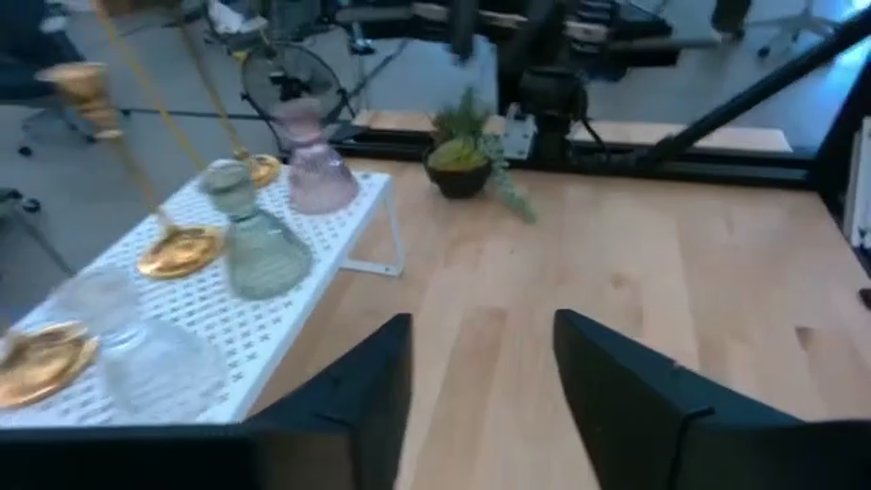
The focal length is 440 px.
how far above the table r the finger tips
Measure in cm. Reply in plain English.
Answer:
The tips are 28.9 cm up.
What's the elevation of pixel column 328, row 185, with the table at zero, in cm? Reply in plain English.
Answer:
It's 15.9 cm up.
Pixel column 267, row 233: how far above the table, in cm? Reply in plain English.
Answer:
Its height is 17.9 cm.
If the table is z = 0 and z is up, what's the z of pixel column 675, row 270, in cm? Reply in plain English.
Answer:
It's 0.0 cm up.
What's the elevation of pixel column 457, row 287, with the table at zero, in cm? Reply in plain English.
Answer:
Its height is 0.0 cm.
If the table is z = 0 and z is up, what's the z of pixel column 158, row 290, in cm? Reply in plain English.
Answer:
Its height is 13.7 cm.
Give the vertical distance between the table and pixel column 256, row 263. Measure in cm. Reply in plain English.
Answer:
Its height is 16.2 cm.
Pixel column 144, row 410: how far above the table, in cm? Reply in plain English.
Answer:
Its height is 14.9 cm.
